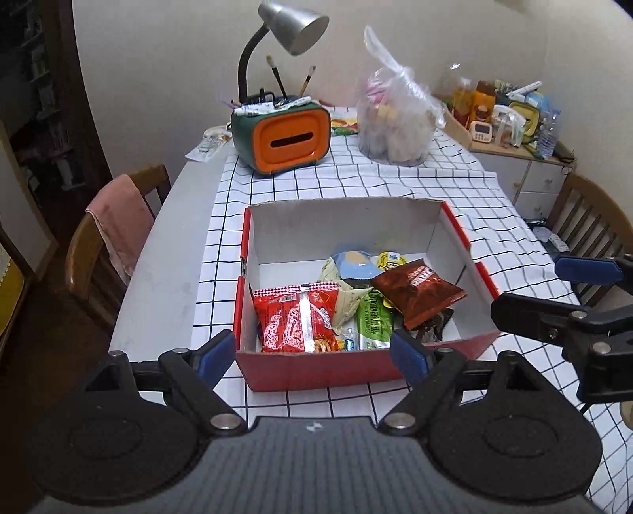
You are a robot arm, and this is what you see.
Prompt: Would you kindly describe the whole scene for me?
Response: A table partly covered with a white cloth with dark grid lines holds an open box containing several colourful snack packets. Behind the box are a desk lamp, a green and orange object and a tied clear plastic bag, with wooden chairs on either side and a cluttered cabinet in the back right. Dark gripper parts are visible at the bottom and right of the photo.

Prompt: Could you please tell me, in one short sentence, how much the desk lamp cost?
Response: I'm sorry, but I can't tell the lamp's price from the photo.

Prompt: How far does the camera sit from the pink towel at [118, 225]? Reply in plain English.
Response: Estimated at 57.7 centimeters.

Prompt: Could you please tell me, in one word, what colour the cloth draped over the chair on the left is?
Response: Pink

